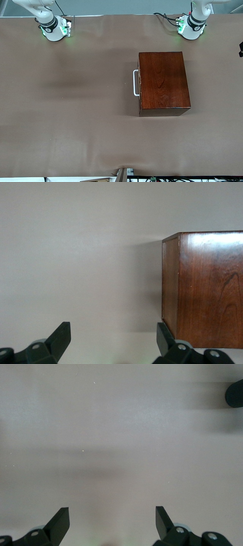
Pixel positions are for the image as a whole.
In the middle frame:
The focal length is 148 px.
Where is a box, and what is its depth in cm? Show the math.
Position in the image: (205, 288)
Opposite edges: (202, 232), (202, 347)
Size in pixels = 347 − 232 = 115 px
Physical size ≈ 33.7 cm
Distance = focal length × physical size ÷ size in pixels = 148 × 33.7 ÷ 115 = 43.4 cm
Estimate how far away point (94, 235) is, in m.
0.62
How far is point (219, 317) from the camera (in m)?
0.42
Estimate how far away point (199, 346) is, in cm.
43.8
